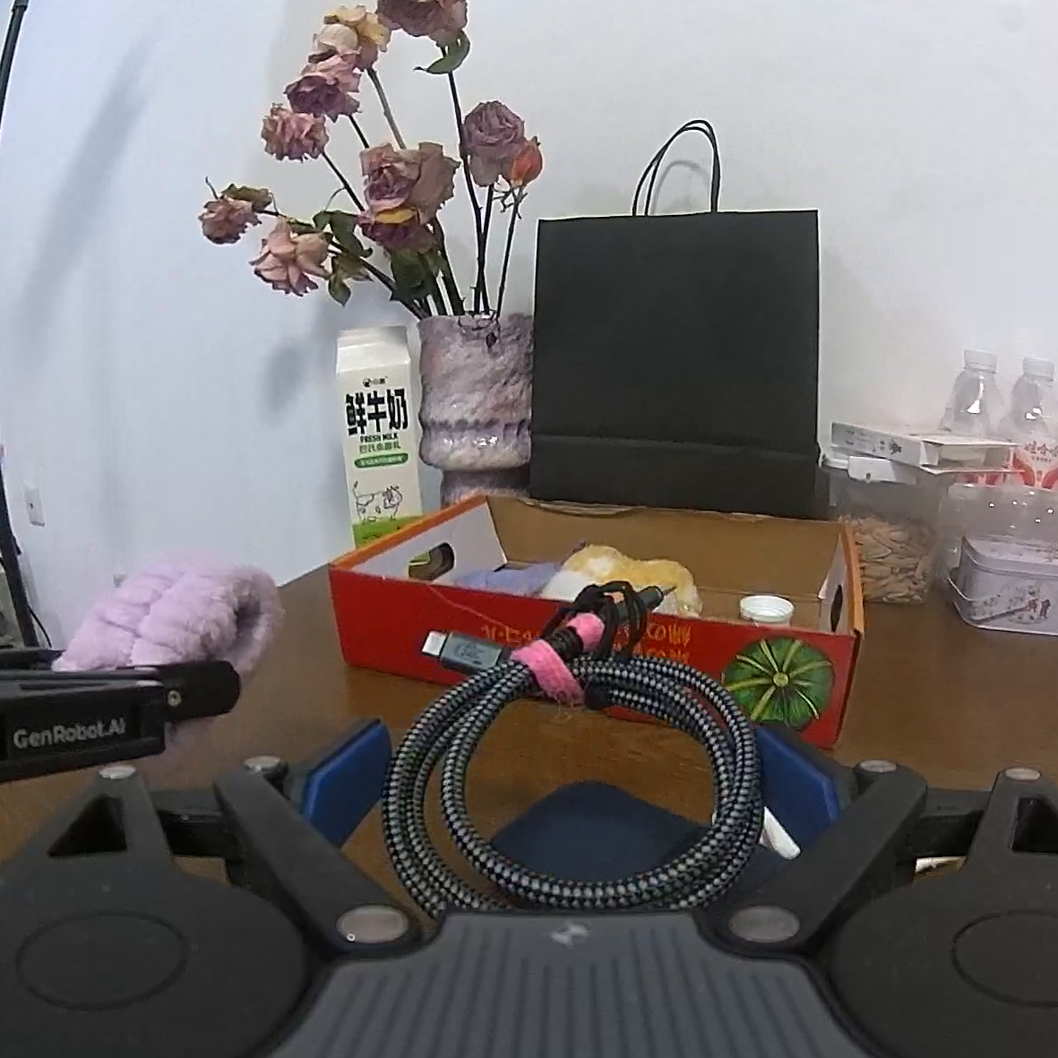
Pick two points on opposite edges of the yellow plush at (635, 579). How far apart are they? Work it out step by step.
Actual size ~ 9.6 cm
Endpoints: (564, 562), (698, 594)
Size in the image = sqrt((698 - 564)**2 + (594 - 562)**2) = 138 px
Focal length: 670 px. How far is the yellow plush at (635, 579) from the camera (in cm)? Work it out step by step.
Distance from the camera = focal length * actual size / size in the image = 670 * 9.6 / 138 = 46.6 cm
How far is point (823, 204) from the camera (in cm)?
53.6
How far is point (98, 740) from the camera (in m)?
0.126
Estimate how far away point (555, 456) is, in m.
0.593
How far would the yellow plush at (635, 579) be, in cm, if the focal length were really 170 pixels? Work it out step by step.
Distance from the camera = focal length * actual size / size in the image = 170 * 9.6 / 138 = 11.8 cm
